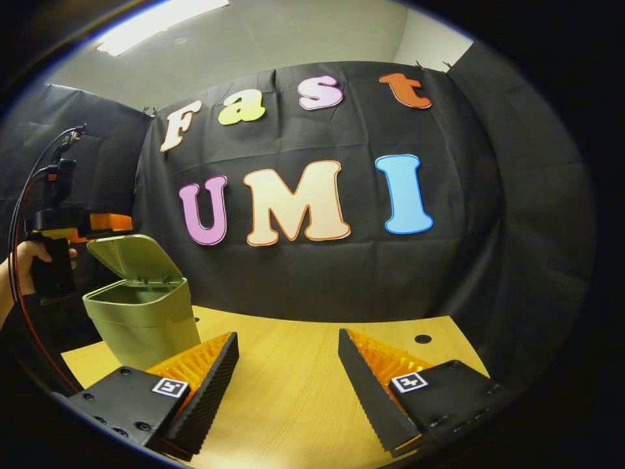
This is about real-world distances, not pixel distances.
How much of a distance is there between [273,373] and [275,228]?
1.726ft

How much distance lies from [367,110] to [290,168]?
425mm

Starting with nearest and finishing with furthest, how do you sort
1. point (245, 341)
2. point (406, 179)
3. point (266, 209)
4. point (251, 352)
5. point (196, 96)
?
point (251, 352) → point (245, 341) → point (406, 179) → point (266, 209) → point (196, 96)

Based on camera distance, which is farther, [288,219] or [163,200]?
[163,200]

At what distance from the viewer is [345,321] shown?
2.204 ft

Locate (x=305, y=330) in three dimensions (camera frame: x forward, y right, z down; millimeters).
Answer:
(630, -17, 363)

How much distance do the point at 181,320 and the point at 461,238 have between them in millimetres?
845

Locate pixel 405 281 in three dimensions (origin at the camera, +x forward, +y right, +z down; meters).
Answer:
(0.631, 0.313, 0.173)

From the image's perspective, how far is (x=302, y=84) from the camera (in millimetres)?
735

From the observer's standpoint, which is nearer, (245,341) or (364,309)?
(245,341)

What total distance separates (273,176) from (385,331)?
718 millimetres

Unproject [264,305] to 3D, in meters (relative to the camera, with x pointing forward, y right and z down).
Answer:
(0.732, -0.176, 0.307)

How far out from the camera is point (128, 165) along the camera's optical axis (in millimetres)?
808

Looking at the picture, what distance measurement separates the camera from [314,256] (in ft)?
2.284

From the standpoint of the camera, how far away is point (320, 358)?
0.467m

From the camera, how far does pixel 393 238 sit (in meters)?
0.642

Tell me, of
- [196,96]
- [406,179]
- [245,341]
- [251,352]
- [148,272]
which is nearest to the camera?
[148,272]

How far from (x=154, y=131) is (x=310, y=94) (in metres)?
1.013

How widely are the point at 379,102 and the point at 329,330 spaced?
998 mm

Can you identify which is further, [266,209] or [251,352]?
[266,209]

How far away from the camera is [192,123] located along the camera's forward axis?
0.833 m

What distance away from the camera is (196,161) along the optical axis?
81.2cm

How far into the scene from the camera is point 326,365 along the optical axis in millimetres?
431
